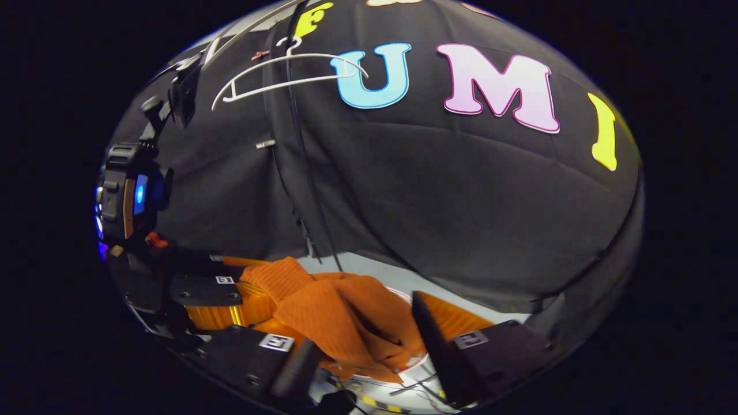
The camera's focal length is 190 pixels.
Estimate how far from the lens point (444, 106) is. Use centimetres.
Point (444, 106) sits about 41.4 centimetres away.
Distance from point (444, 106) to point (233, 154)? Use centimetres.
Straight line: 100.7 centimetres.
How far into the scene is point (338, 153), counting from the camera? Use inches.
Depth: 28.9 inches.
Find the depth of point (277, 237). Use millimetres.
Depth: 1185 millimetres.
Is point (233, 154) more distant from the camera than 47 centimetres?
yep
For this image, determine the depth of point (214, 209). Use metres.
About 0.913 metres from the camera.
